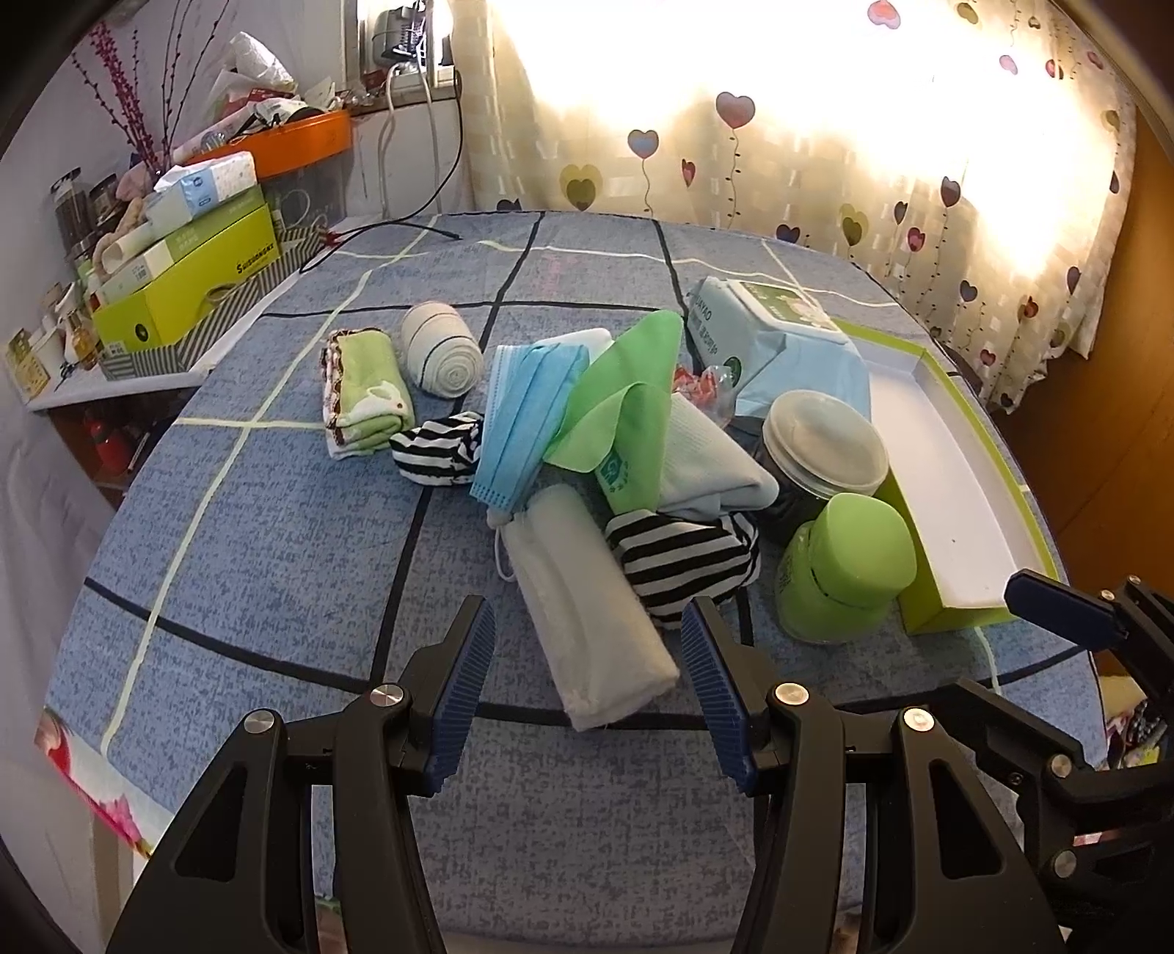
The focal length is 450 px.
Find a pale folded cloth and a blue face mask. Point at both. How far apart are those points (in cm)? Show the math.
Pale folded cloth: at (709, 470), depth: about 19.2 cm
Blue face mask: at (525, 419), depth: about 20.0 cm
Difference across the image: about 8.4 cm
Depth difference = 20.0 - 19.2 = 0.8 cm
Distance = sqrt(difference across the image^2 + depth difference^2) = sqrt(8.4^2 + 0.8^2) = 8.4 cm
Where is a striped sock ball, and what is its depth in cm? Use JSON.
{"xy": [683, 562], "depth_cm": 17.8}
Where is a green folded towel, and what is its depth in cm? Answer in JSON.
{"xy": [364, 393], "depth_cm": 24.2}
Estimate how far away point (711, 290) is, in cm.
31.1
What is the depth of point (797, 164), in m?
0.509
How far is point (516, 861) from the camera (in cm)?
12.5
